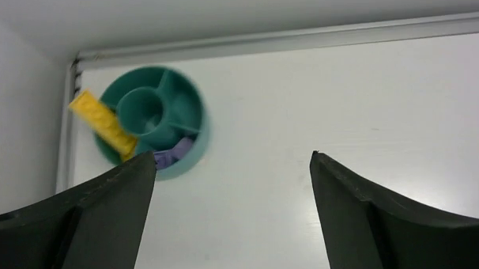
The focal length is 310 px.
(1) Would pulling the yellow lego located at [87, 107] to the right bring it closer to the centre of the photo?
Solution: yes
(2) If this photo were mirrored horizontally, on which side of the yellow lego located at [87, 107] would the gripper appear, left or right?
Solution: left
